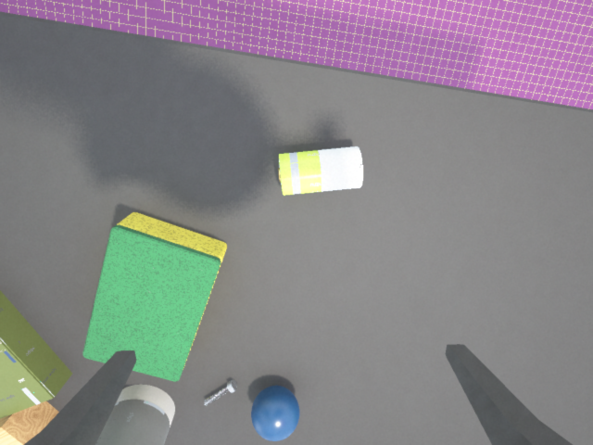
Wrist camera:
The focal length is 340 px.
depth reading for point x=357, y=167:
7.9 inches.
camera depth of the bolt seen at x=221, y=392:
11.2 inches.
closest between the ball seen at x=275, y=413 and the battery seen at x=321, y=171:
The battery.
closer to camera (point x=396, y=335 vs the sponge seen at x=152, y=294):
The sponge seen at x=152, y=294.
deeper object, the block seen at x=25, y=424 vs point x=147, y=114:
The block seen at x=25, y=424.
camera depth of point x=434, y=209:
9.5 inches.
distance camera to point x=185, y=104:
8.3 inches.
